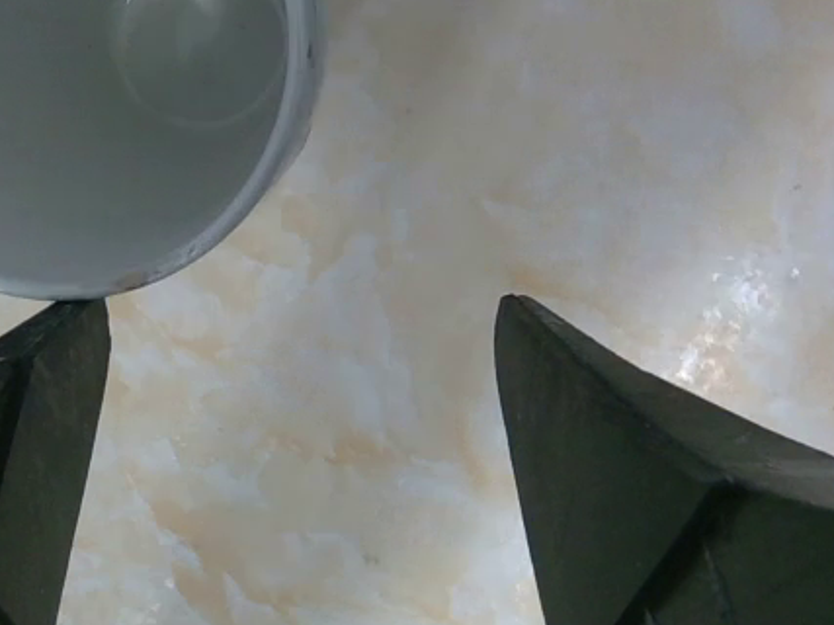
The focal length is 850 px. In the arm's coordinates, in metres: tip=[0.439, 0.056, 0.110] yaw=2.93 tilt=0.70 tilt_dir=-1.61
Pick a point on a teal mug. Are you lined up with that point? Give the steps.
Teal mug: pixel (65, 32)
Going straight down, the gripper lands at: (340, 224)
Gap right in the image ~ -0.060 m
Gap up in the image ~ 0.051 m
Image right, in the arm's axes = (cos(yaw), sin(yaw)) = (cos(2.93), sin(2.93)) = (-0.978, 0.210)
Image up, in the arm's axes = (-sin(yaw), cos(yaw)) = (-0.210, -0.978)
Move = gap right * image right + gap up * image up = -0.060 * (-0.978, 0.210) + 0.051 * (-0.210, -0.978) = (0.048, -0.062) m
Target = tip + move = (0.439, 0.056) + (0.048, -0.062) = (0.487, -0.006) m
Distance to move = sqrt(0.048**2 + (-0.062)**2) = 0.078 m
Lined up (within 0.02 m)? 0.078 >= 0.02, so no
